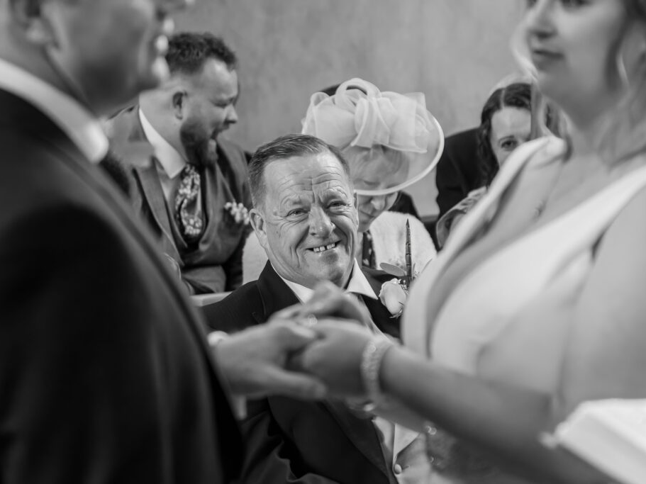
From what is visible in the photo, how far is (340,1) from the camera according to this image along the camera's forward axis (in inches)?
276

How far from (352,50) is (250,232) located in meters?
2.66

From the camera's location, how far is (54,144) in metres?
1.19

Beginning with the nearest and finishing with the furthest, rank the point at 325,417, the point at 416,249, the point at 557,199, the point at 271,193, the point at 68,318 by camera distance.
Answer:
the point at 68,318
the point at 557,199
the point at 325,417
the point at 271,193
the point at 416,249

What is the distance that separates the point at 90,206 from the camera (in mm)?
1129

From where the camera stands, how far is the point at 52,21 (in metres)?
1.21

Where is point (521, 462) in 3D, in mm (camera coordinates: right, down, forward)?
(283, 314, 1422)

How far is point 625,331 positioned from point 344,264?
1686 millimetres

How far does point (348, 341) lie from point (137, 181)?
3063mm

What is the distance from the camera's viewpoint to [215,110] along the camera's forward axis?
4809 mm

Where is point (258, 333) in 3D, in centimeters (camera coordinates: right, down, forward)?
(-10, 15, 161)

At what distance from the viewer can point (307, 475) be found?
244 centimetres

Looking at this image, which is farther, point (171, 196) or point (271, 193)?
point (171, 196)

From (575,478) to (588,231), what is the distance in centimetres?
35

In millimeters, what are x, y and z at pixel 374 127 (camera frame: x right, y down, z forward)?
(186, -417, 3644)

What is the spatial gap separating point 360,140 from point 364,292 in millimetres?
854

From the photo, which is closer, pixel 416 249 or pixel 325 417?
pixel 325 417

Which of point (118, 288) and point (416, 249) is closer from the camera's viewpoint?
point (118, 288)

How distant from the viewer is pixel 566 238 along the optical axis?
145cm

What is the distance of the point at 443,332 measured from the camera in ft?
5.06

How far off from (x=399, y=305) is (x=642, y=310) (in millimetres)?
1596

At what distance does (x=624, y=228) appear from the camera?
1.38 m

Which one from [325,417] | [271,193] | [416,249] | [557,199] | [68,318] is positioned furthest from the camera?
[416,249]
